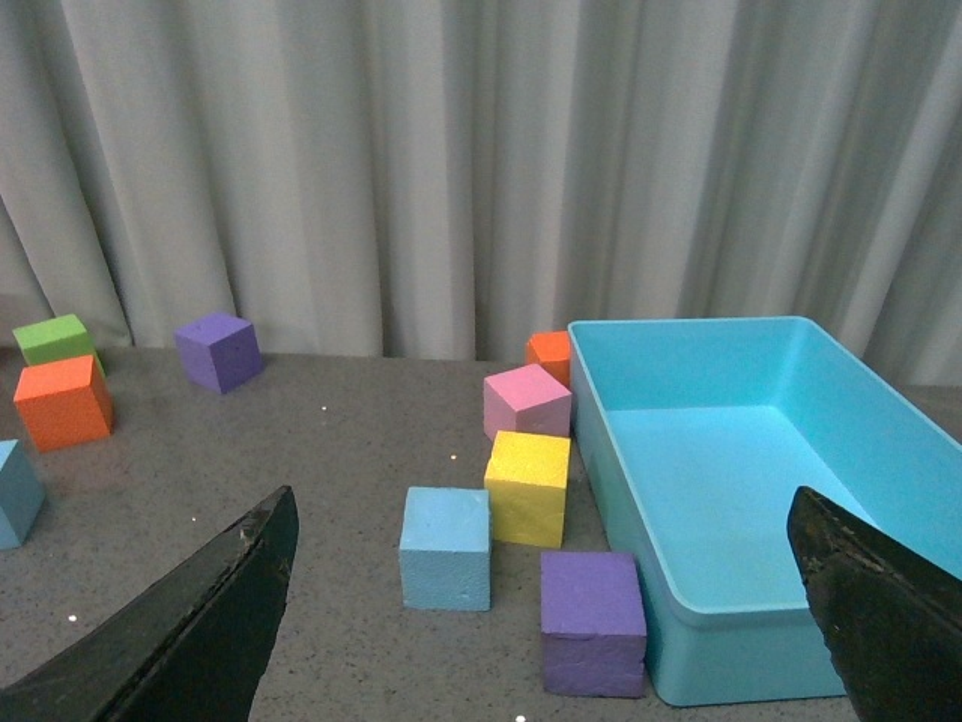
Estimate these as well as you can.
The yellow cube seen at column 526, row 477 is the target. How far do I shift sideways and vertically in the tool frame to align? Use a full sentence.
Move the gripper 2.4 cm to the right and 22.0 cm down.

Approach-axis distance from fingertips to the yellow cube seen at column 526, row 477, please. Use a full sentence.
Moving straight along its axis, the tool tip reaches the level of the yellow cube seen at column 526, row 477 after 26.6 cm.

